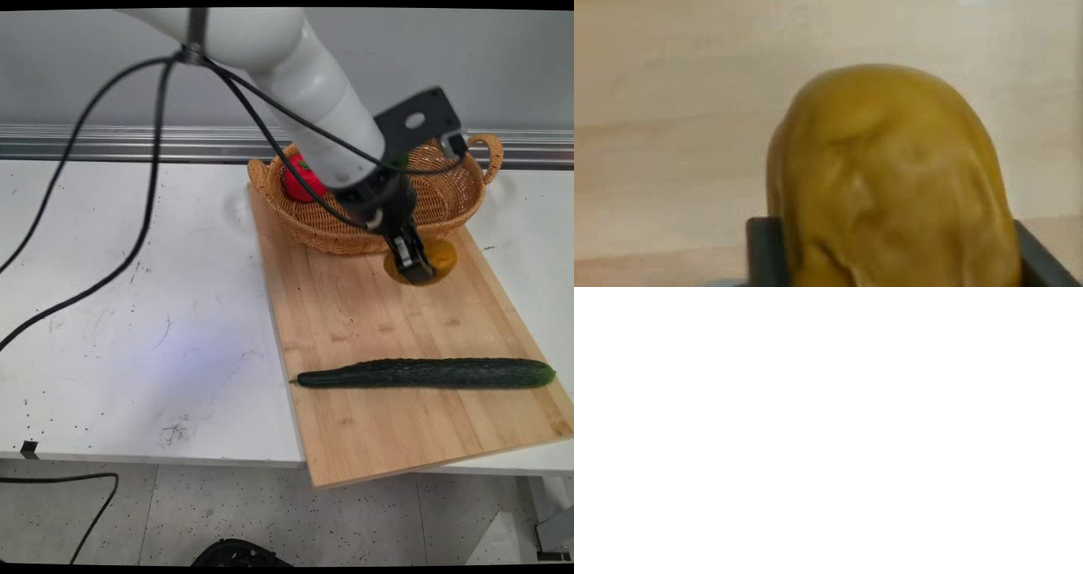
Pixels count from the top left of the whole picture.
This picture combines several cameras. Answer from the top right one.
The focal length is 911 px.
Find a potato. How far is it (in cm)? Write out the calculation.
Pixel: (902, 230)
Edge pixels: (786, 249), (1013, 227)
Span in pixels = √((1013 − 786)² + (249 − 227)²) = 228 px
Real span ≈ 3.9 cm
Distance = focal length × real span ÷ span in pixels = 911 × 3.9 ÷ 228 = 15.6 cm
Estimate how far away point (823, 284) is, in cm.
14.9
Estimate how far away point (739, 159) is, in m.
0.322
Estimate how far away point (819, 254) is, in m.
0.151
